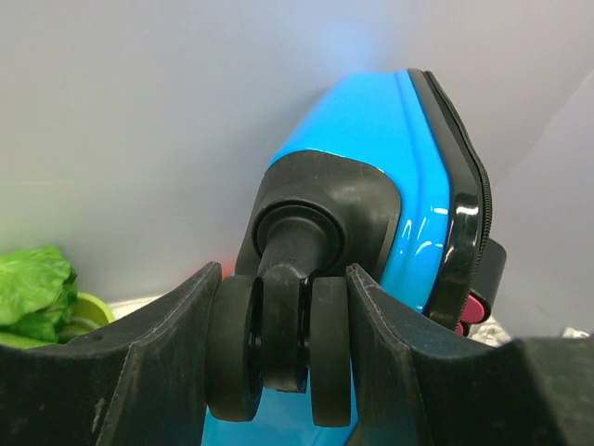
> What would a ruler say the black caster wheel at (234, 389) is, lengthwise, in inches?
1.8 in
